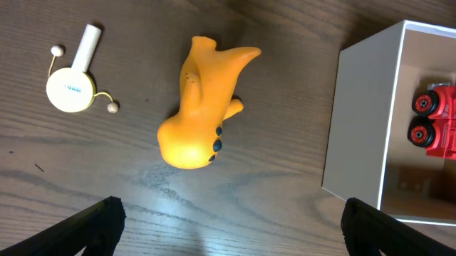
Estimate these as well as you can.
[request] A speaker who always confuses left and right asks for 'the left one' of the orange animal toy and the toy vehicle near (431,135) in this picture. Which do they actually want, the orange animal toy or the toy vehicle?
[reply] the toy vehicle
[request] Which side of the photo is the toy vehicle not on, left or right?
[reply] left
